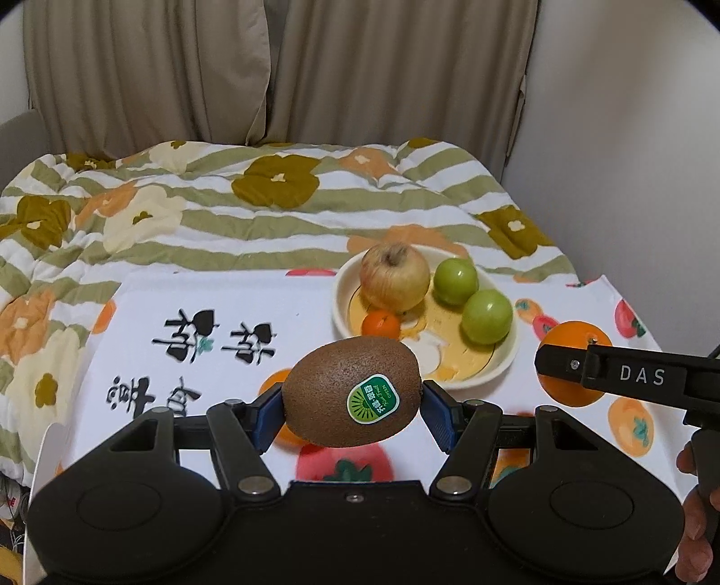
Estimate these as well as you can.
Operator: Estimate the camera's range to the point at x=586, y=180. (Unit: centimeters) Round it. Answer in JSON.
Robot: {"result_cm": 86}
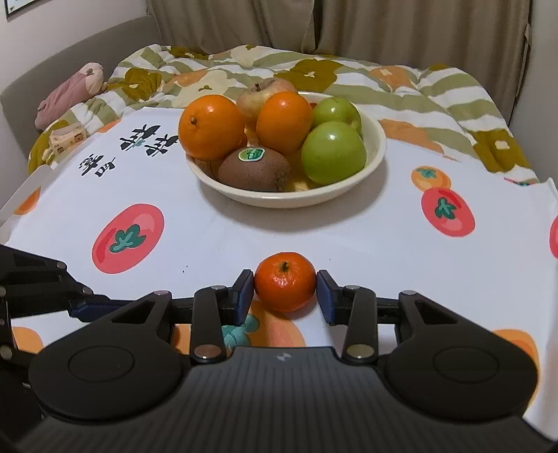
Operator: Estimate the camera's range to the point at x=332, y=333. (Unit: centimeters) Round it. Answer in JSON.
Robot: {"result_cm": 15}
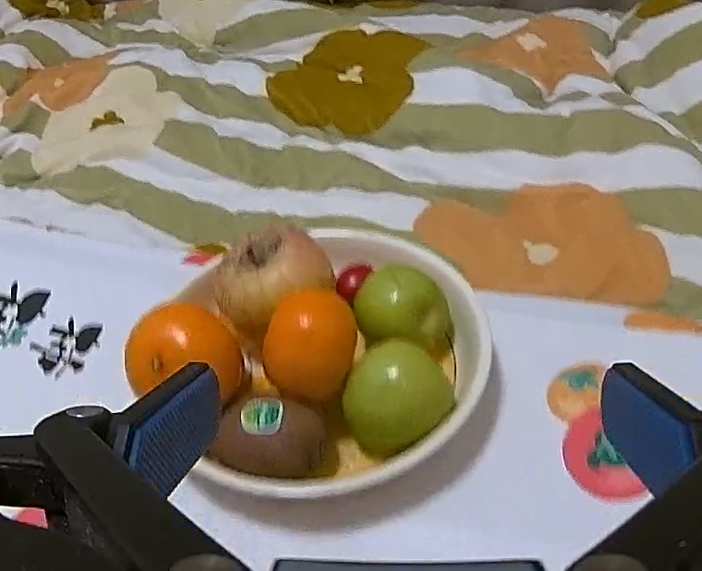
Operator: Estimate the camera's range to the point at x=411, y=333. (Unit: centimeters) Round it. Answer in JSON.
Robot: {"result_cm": 38}
